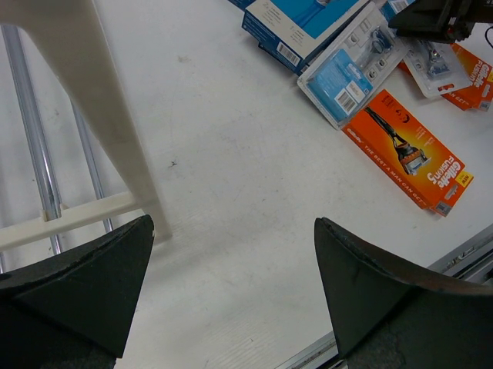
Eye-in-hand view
Horizontally, the gripper falls on this side of the orange box at 432,176 in the photo: left
Direction to move the gripper sideways, away from the Gillette blister pack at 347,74: left.
